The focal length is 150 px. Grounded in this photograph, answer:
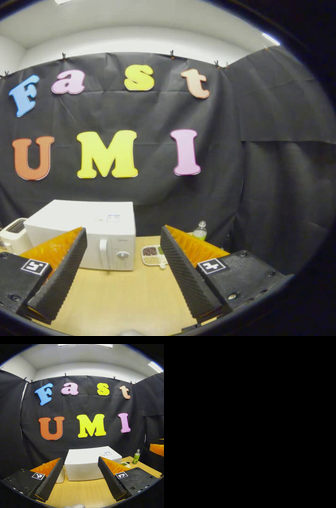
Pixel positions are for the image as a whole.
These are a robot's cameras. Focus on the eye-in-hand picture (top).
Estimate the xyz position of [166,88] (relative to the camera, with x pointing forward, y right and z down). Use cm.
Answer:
(87.4, 3.2, -59.0)

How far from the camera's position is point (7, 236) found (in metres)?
0.252

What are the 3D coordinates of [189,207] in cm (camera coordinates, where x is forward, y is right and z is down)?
(95.7, 15.2, 28.8)

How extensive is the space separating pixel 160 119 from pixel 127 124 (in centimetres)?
20.2

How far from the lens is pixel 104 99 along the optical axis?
77.9cm

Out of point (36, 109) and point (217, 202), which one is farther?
point (217, 202)

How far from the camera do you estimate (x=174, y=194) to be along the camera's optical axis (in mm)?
926

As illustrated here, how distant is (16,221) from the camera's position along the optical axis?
1.222 feet

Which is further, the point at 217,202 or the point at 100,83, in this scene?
the point at 217,202

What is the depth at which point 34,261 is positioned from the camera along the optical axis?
0.139 ft

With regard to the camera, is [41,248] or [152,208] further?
[152,208]

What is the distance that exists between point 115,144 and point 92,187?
0.335 meters

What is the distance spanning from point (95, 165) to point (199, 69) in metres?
1.143

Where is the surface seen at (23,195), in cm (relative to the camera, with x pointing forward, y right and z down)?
(59.1, -88.4, 19.7)

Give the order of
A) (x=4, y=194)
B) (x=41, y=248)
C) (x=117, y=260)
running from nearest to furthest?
(x=41, y=248) → (x=117, y=260) → (x=4, y=194)

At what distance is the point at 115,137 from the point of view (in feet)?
2.729

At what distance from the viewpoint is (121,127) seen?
82.8 centimetres

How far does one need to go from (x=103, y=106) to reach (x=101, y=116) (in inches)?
3.26

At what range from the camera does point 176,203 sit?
3.070 feet

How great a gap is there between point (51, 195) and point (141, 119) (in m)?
0.774

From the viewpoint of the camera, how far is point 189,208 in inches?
37.73

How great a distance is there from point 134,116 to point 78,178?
0.554 metres

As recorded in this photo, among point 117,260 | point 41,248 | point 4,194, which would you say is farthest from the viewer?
point 4,194
